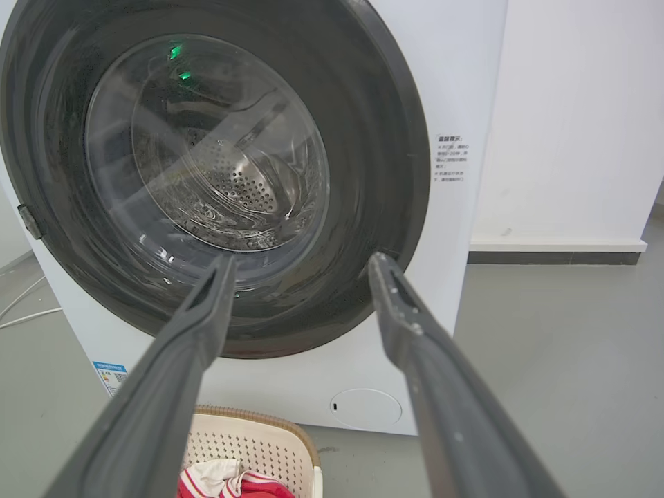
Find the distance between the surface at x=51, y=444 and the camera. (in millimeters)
608
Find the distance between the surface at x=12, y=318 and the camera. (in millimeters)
952
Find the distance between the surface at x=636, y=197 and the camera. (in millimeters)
944
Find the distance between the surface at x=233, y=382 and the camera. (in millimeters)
575
